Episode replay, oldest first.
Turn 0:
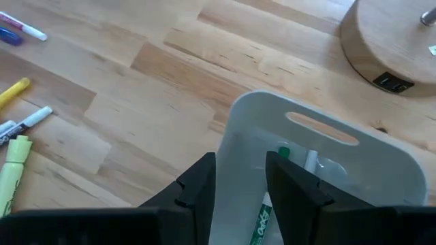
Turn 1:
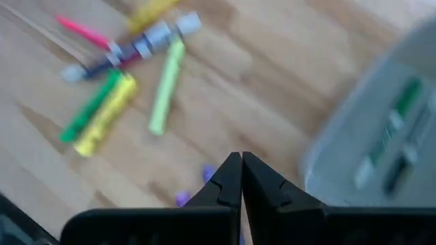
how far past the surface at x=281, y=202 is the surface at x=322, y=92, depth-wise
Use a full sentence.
The distance from the camera to the surface at x=322, y=92 minus the distance to the surface at x=281, y=202 comes out to 20.5 centimetres.
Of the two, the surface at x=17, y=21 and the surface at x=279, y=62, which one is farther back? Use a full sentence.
Of the surface at x=17, y=21 and the surface at x=279, y=62, the more remote from the camera is the surface at x=17, y=21.
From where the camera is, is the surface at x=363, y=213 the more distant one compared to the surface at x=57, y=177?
no
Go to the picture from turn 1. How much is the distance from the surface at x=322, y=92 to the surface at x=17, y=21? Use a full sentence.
A string stretched from the surface at x=322, y=92 to the surface at x=17, y=21 would measure 44.8 centimetres.
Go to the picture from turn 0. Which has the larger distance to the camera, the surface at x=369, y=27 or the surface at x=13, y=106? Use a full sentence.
Of the surface at x=369, y=27 and the surface at x=13, y=106, the more distant from the viewpoint is the surface at x=13, y=106.
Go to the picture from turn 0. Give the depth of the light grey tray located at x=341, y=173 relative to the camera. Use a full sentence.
Seen from the camera, the light grey tray located at x=341, y=173 lies at a depth of 21.5 centimetres.
